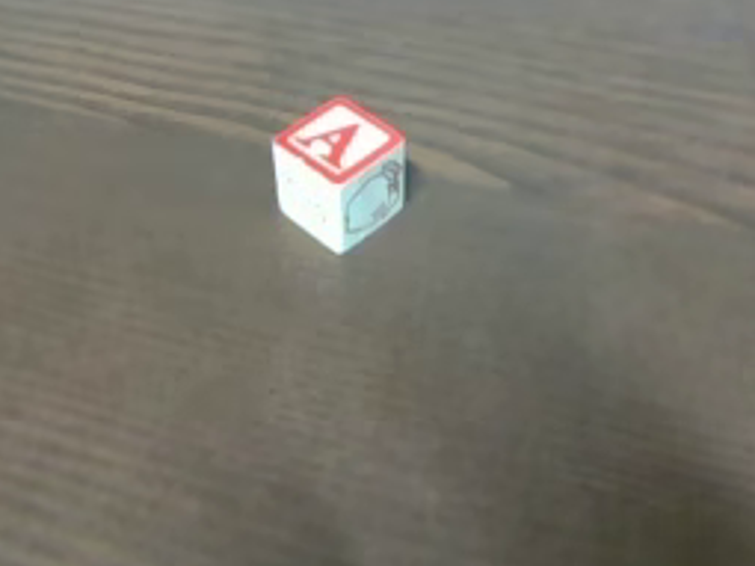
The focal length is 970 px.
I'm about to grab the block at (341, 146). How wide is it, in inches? 1.6 inches
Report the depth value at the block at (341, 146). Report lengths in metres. 0.289 metres
